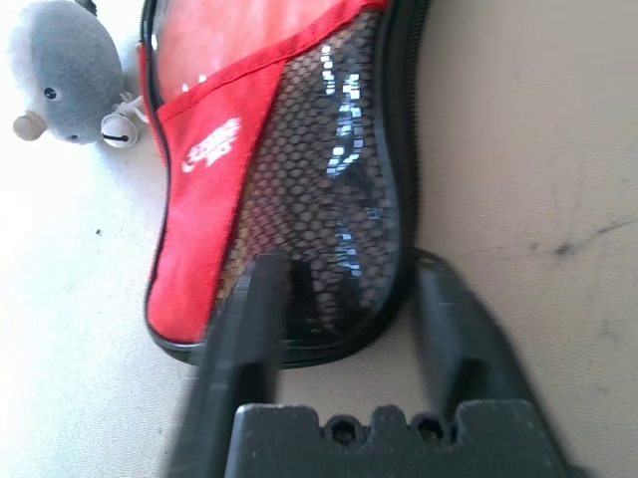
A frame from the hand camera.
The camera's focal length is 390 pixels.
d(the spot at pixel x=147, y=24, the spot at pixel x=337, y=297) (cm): 22.4
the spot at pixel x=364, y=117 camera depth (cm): 10.7
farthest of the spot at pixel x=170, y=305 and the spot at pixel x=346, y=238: spot at pixel x=170, y=305
